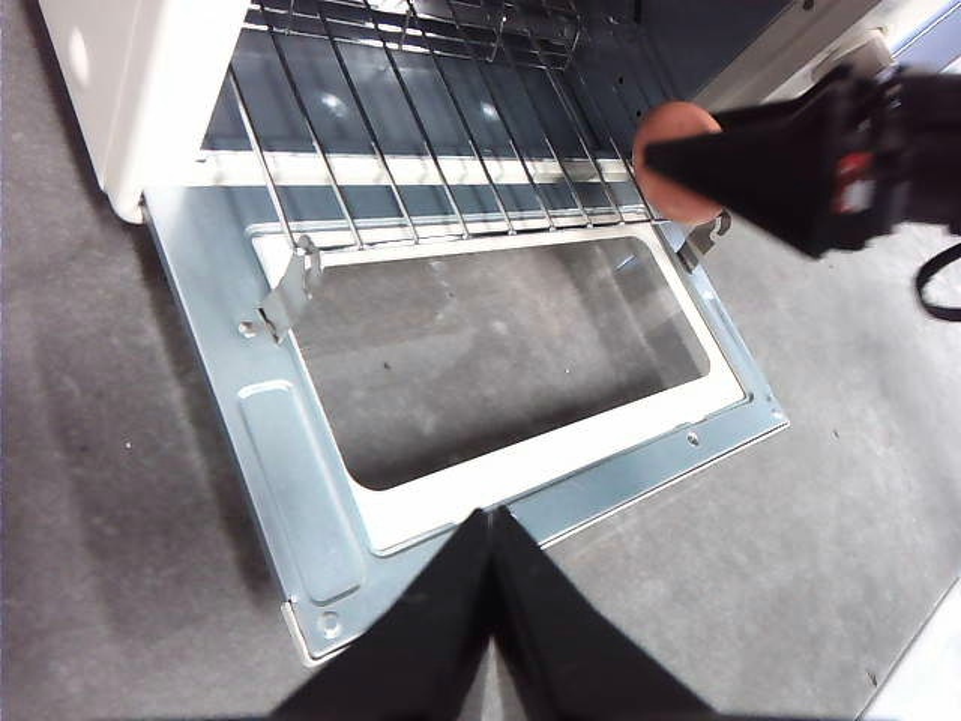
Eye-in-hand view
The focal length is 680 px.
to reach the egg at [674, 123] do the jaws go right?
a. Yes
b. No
a

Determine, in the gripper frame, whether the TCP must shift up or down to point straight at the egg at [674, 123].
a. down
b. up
b

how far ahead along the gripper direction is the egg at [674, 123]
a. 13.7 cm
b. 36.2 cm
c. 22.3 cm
c

